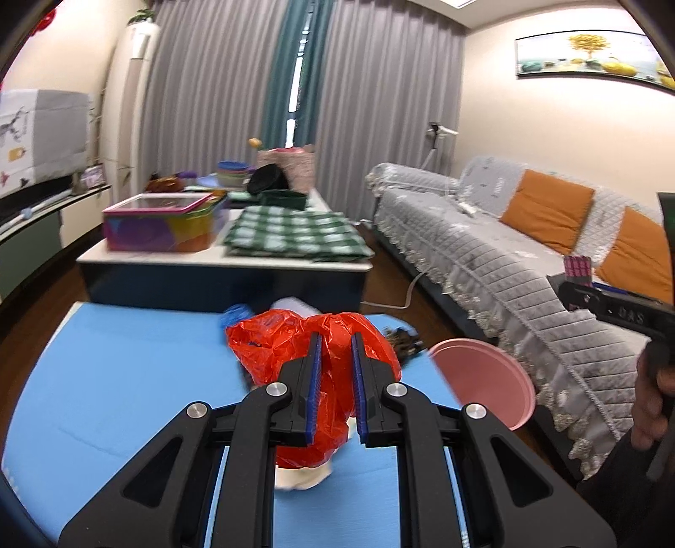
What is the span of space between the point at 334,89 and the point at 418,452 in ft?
7.82

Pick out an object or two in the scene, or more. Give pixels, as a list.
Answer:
- crumpled red plastic bag [274, 342]

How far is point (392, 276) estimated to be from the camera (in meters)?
1.41

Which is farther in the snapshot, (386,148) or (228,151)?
(386,148)

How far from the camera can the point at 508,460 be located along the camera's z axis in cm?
4.5

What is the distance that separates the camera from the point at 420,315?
1.08 meters

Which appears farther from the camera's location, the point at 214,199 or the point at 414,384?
the point at 214,199

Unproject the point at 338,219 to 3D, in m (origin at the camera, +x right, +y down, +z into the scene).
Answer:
(0.002, -0.132, 0.610)

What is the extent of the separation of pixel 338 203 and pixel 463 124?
1460mm

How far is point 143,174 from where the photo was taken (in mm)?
1686

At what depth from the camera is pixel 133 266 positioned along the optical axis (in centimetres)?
35.8

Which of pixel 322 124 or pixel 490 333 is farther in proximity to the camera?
pixel 322 124

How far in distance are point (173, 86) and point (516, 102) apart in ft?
9.05

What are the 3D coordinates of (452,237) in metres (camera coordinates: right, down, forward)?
(0.470, -0.156, 0.986)

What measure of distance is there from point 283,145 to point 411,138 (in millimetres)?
1169

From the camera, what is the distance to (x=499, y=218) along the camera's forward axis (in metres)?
1.36

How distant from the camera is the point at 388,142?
6.895ft

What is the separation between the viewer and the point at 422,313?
1.10 meters
